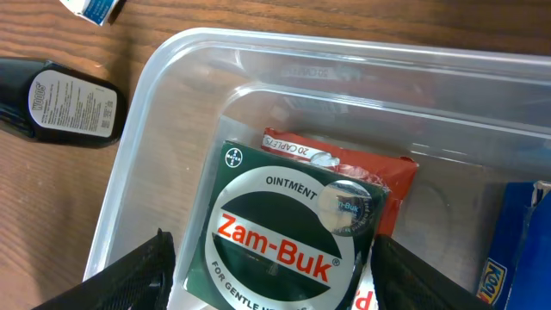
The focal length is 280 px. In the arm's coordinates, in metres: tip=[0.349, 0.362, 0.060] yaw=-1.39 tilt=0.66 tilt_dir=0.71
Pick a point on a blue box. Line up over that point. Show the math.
Blue box: at (516, 250)
Spot straight below the gripper: (274, 255)
Error right in the image ≈ 0.082 m
Error up in the image ≈ 0.000 m
Image right, in the arm's axes = (cos(yaw), sin(yaw)) = (cos(-1.39), sin(-1.39)) = (0.180, -0.984)
Image up, in the arm's axes = (-sin(yaw), cos(yaw)) = (0.984, 0.180)
Move = error right × image right + error up × image up = 0.082 × (0.180, -0.984) + 0.000 × (0.984, 0.180) = (0.015, -0.081) m
Target = tip + move = (0.349, 0.362) + (0.015, -0.081) = (0.364, 0.281) m
Length of the move = √(0.015² + (-0.081)²) = 0.082 m
Lined up already (within 0.02 m)? 0.082 ≥ 0.02, so no
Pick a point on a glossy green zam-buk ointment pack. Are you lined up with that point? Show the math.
Glossy green zam-buk ointment pack: at (284, 241)
Spot straight below the gripper: (274, 255)
Error right in the image ≈ 0.004 m
Error up in the image ≈ 0.004 m
Image right, in the arm's axes = (cos(yaw), sin(yaw)) = (cos(-1.39), sin(-1.39)) = (0.180, -0.984)
Image up, in the arm's axes = (-sin(yaw), cos(yaw)) = (0.984, 0.180)
Move = error right × image right + error up × image up = 0.004 × (0.180, -0.984) + 0.004 × (0.984, 0.180) = (0.005, -0.003) m
Target = tip + move = (0.349, 0.362) + (0.005, -0.003) = (0.354, 0.359) m
Length of the move = √(0.005² + (-0.003)²) = 0.006 m
Lined up (within 0.02 m)? 0.006 < 0.02, so yes
